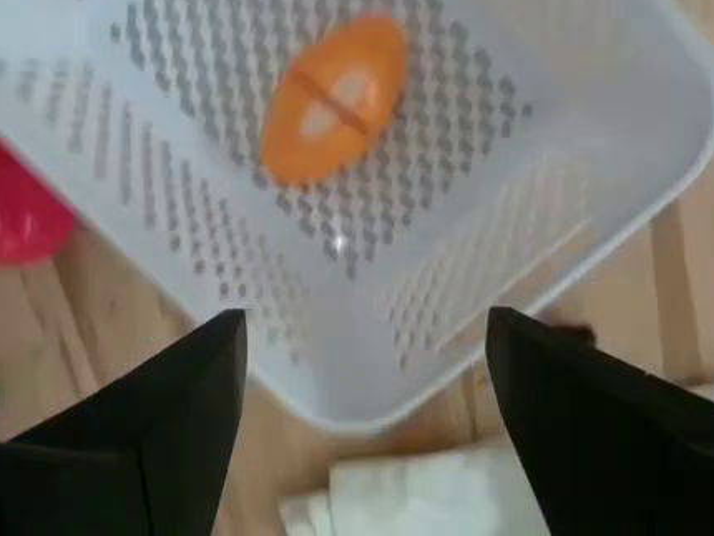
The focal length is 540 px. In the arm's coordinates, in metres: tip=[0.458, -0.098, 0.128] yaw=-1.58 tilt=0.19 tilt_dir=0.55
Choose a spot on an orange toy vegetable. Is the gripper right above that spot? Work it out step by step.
Orange toy vegetable: pixel (342, 80)
Going straight down, the gripper lands at: (377, 221)
Error right in the picture ≈ -0.014 m
Error up in the picture ≈ 0.056 m
Picture right, in the arm's axes = (cos(yaw), sin(yaw)) = (cos(-1.58), sin(-1.58)) = (-0.009, -1.000)
Picture up, in the arm's axes = (-sin(yaw), cos(yaw)) = (1.000, -0.009)
Move = error right × picture right + error up × picture up = -0.014 × (-0.009, -1.000) + 0.056 × (1.000, -0.009) = (0.056, 0.013) m
Target = tip + move = (0.458, -0.098) + (0.056, 0.013) = (0.514, -0.085) m
Distance to move = √(0.056² + 0.013²) = 0.057 m
Lined up (within 0.02 m)? 0.057 ≥ 0.02, so no
